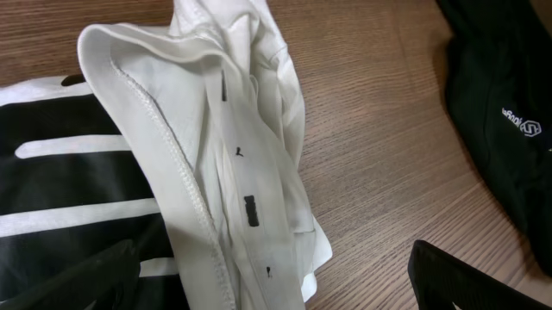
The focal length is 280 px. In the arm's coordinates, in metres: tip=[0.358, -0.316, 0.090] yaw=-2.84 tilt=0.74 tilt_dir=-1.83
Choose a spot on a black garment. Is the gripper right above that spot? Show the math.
Black garment: pixel (498, 83)
Where the gripper would land: (232, 236)
Gap right in the picture: about 0.332 m
Gap up in the picture: about 0.158 m
Picture right, in the arm's axes = (cos(yaw), sin(yaw)) = (cos(-2.84), sin(-2.84)) = (-0.955, -0.297)
Picture up, in the arm's axes = (-sin(yaw), cos(yaw)) = (0.297, -0.955)
Move = gap right * picture right + gap up * picture up = 0.332 * (-0.955, -0.297) + 0.158 * (0.297, -0.955) = (-0.270, -0.249) m
New position = tip + move = (0.358, -0.316) + (-0.270, -0.249) = (0.088, -0.565) m
Length of the move = sqrt((-0.270)^2 + (-0.249)^2) = 0.367 m
Lined up (within 0.02 m)? 0.367 >= 0.02, so no
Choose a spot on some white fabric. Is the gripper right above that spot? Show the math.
White fabric: pixel (158, 70)
Where the gripper would land: (232, 236)
Gap right in the picture: about -0.039 m
Gap up in the picture: about 0.083 m
Picture right, in the arm's axes = (cos(yaw), sin(yaw)) = (cos(-2.84), sin(-2.84)) = (-0.955, -0.297)
Picture up, in the arm's axes = (-sin(yaw), cos(yaw)) = (0.297, -0.955)
Move = gap right * picture right + gap up * picture up = -0.039 * (-0.955, -0.297) + 0.083 * (0.297, -0.955) = (0.062, -0.068) m
New position = tip + move = (0.358, -0.316) + (0.062, -0.068) = (0.420, -0.384) m
Length of the move = sqrt(0.062^2 + (-0.068)^2) = 0.092 m
Lined up (within 0.02 m)? 0.092 >= 0.02, so no
